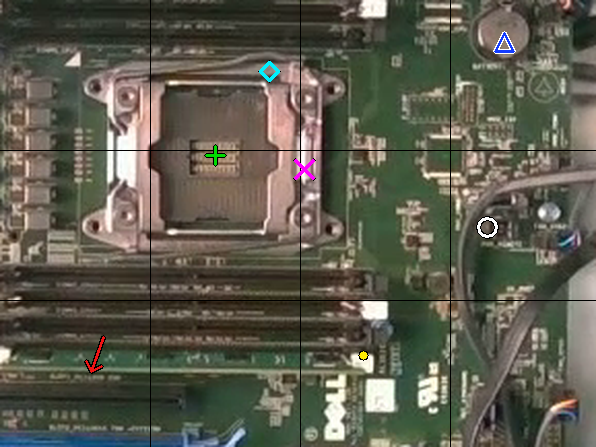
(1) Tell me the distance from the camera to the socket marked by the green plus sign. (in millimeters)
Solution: Estimated at 323 millimetres.
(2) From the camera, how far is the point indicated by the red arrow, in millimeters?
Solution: Estimated at 323 millimetres.
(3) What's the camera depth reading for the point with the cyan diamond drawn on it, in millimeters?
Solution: The point with the cyan diamond drawn on it sits about 324 millimetres away.
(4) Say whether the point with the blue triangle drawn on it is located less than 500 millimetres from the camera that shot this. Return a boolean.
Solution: True
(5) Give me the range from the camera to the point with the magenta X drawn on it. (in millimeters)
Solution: The camera is 326 millimetres from the point with the magenta X drawn on it.
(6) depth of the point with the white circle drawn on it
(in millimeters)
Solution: Around 341 millimetres.
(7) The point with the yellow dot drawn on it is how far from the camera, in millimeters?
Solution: 321 millimetres, roughly.
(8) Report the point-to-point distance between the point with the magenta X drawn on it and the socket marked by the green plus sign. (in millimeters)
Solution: Around 36 millimetres.
